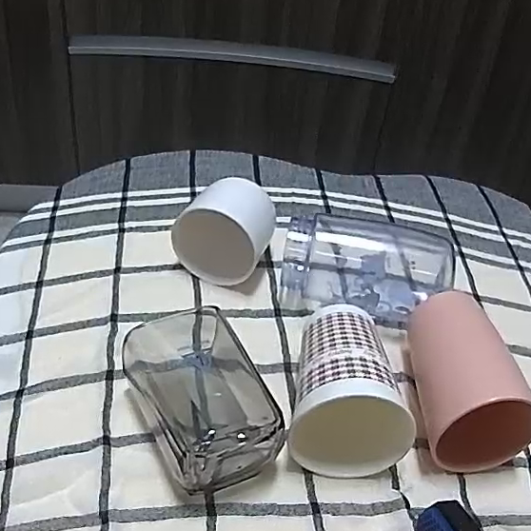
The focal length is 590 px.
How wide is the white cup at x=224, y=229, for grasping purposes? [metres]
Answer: About 0.063m, judging by the image.
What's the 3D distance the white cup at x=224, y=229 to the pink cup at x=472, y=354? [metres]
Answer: That's roughly 0.191m.
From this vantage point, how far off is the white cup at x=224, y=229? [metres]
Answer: Approximately 0.410m.
